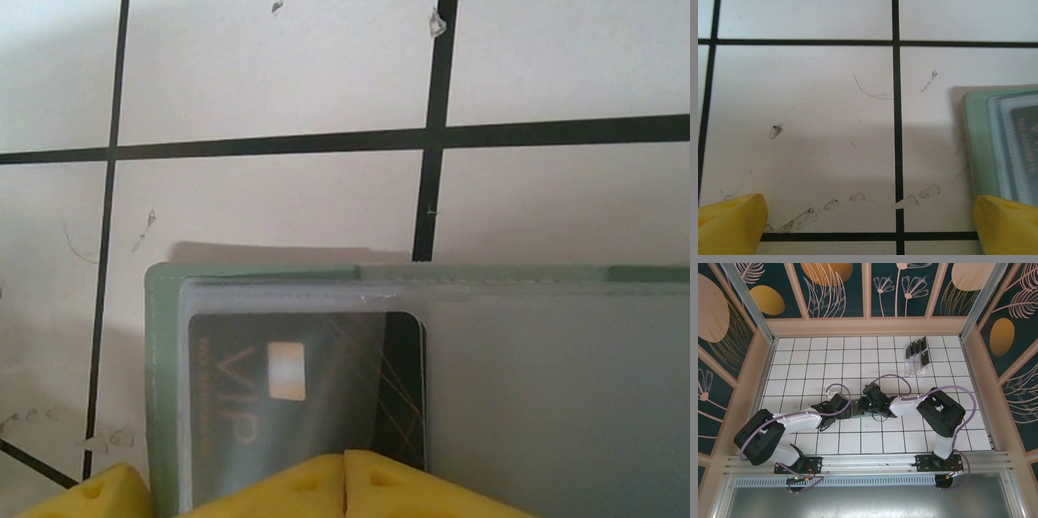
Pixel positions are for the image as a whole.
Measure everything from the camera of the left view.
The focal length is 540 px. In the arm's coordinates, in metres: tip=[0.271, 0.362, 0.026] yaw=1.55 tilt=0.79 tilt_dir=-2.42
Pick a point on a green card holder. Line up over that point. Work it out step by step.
Green card holder: at (579, 401)
Going straight down, the gripper lands at: (382, 466)
Offset right in the picture ≈ 0.036 m
Offset up in the picture ≈ 0.015 m
Picture right, in the arm's axes = (cos(yaw), sin(yaw)) = (cos(1.55), sin(1.55)) = (0.021, 1.000)
Picture up, in the arm's axes = (-sin(yaw), cos(yaw)) = (-1.000, 0.021)
Move = offset right × picture right + offset up × picture up = 0.036 × (0.021, 1.000) + 0.015 × (-1.000, 0.021) = (-0.014, 0.036) m
Target = tip + move = (0.271, 0.362) + (-0.014, 0.036) = (0.257, 0.398) m
Length of the move = √((-0.014)² + 0.036²) = 0.039 m
Lined up to begin with (within 0.02 m)? 0.039 ≥ 0.02, so no
